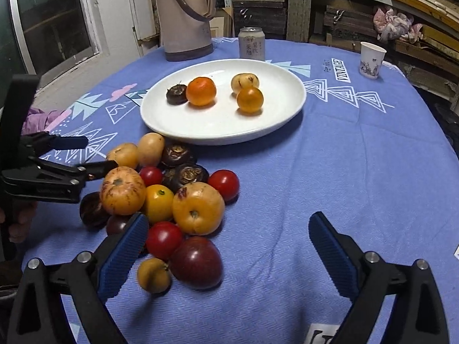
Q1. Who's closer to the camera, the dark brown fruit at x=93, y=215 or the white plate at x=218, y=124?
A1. The nearer one is the dark brown fruit.

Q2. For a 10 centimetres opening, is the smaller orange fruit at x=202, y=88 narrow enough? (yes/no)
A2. Yes.

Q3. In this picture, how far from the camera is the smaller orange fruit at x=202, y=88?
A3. Roughly 292 millimetres from the viewpoint.

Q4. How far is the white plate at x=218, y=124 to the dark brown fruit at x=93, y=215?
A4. I get 196 millimetres.

